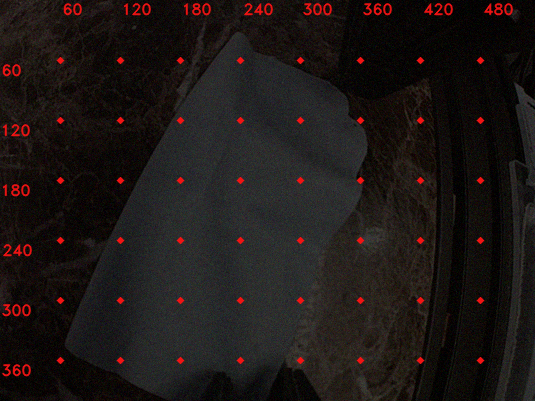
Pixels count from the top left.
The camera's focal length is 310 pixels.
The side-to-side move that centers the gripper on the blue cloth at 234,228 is 0.9 cm to the left.
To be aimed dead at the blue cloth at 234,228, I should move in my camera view up.
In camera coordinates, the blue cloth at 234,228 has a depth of 10.3 cm.
